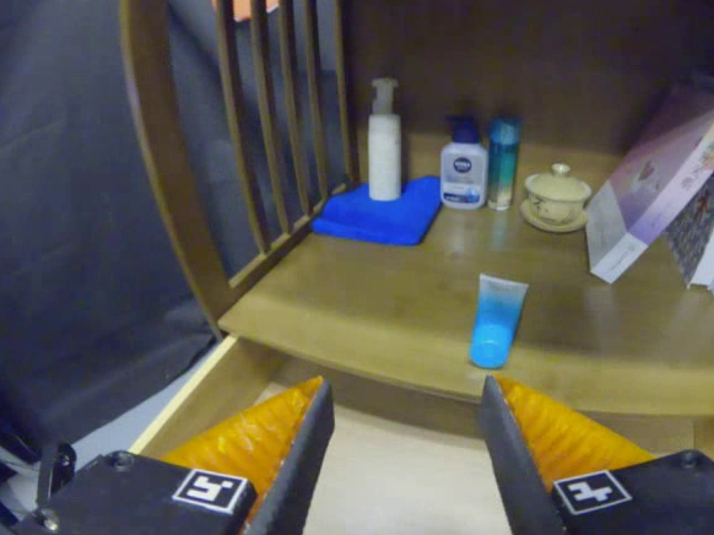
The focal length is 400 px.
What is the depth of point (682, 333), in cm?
29.8
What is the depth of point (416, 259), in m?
0.43
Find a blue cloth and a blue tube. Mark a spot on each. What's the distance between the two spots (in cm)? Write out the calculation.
Blue cloth: pixel (358, 217), depth ≈ 47.0 cm
Blue tube: pixel (495, 355), depth ≈ 27.9 cm
Gap in the image plane ≈ 17.8 cm
Depth gap = 47.0 - 27.9 = 19.1 cm
Total distance = √(gap in the image plane² + depth gap²) = √(17.8² + 19.1²) = 26.1 cm
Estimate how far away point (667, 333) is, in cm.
30.2
